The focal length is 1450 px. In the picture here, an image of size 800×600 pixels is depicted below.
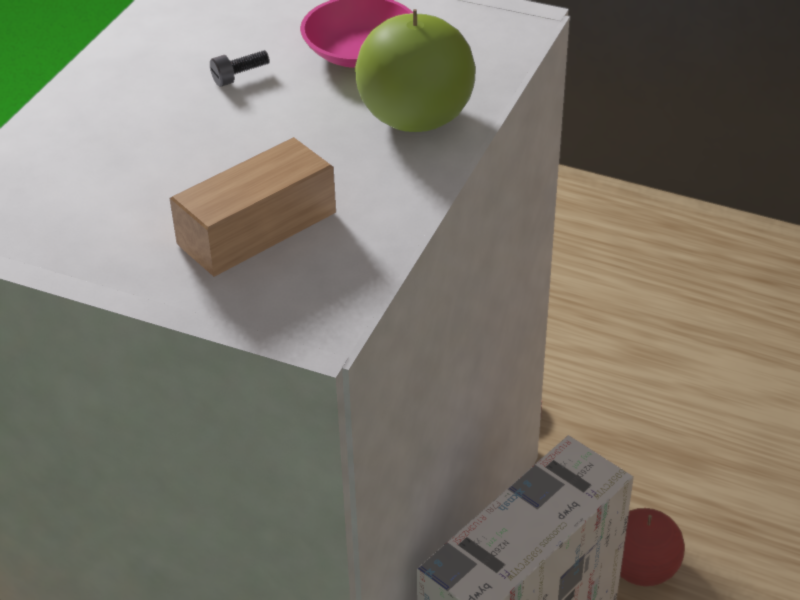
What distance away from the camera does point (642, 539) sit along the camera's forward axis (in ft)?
3.782

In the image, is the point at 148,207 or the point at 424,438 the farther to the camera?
the point at 424,438

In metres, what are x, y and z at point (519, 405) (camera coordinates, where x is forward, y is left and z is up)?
(1.161, -0.096, -0.084)

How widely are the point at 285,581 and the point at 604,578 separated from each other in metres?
0.281

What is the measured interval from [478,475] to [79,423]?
0.342m

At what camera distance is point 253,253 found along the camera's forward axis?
0.804 meters

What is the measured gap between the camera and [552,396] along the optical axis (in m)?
1.346

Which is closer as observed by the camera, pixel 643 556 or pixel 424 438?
pixel 424 438

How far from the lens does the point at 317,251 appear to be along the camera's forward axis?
31.88 inches

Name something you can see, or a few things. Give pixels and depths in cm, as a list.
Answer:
- bolt [238, 65]: 92.7 cm
- block [253, 205]: 78.5 cm

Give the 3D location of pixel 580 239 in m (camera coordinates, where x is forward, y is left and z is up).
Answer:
(1.511, -0.188, 0.063)

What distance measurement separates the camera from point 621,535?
1.039 meters

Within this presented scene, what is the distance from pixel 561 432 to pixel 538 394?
0.104m

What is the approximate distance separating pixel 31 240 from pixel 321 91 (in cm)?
21.4

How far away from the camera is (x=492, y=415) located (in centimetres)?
107.9

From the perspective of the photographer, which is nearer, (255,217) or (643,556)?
(255,217)

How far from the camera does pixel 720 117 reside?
1.478 m

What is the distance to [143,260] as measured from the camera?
2.646 ft
